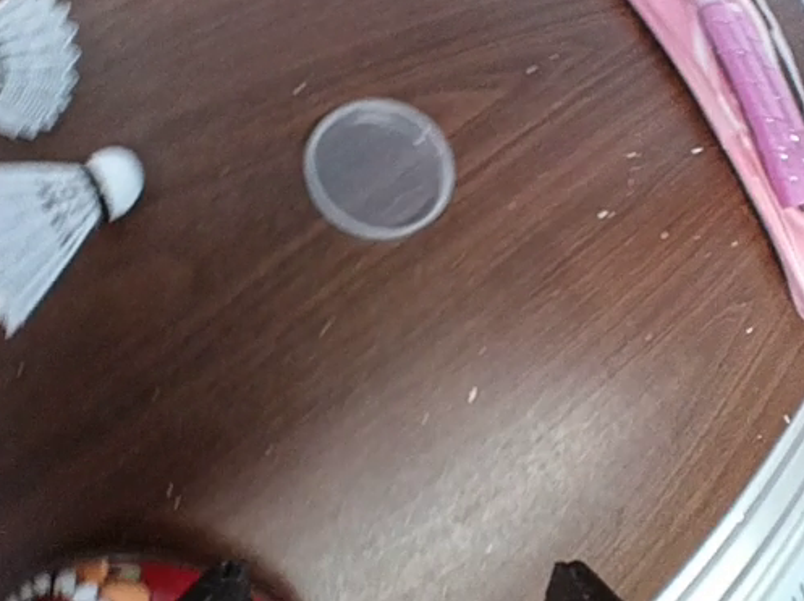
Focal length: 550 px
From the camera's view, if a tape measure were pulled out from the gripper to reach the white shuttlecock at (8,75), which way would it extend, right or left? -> Left.
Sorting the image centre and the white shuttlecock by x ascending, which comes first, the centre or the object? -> The object.
